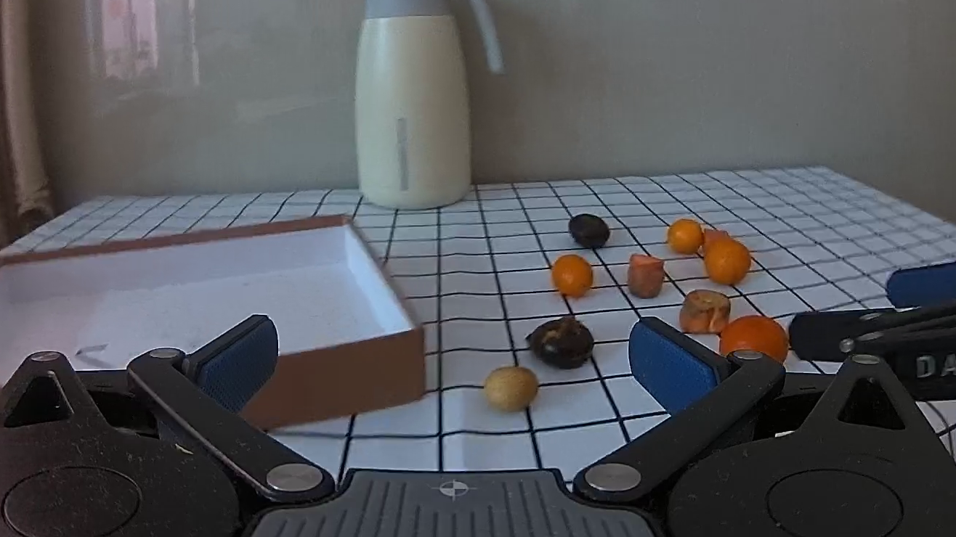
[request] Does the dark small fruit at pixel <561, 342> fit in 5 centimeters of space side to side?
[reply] Yes.
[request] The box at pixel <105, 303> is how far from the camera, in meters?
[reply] The depth is 0.374 meters.
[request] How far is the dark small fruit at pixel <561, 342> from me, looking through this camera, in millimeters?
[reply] Estimated at 308 millimeters.
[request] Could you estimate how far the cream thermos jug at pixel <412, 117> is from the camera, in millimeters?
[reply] Its depth is about 581 millimeters.
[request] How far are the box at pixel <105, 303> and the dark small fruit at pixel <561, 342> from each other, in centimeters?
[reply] approx 35.6 centimeters
